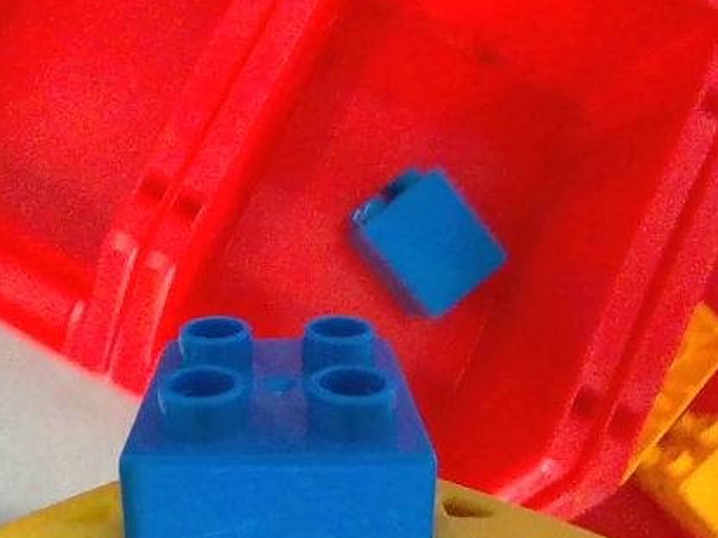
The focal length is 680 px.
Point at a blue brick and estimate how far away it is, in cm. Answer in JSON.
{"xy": [278, 479], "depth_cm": 6.7}
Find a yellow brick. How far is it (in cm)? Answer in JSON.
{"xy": [713, 474], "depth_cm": 21.6}
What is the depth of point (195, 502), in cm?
6.6
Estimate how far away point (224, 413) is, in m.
0.069
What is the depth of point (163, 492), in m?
0.065
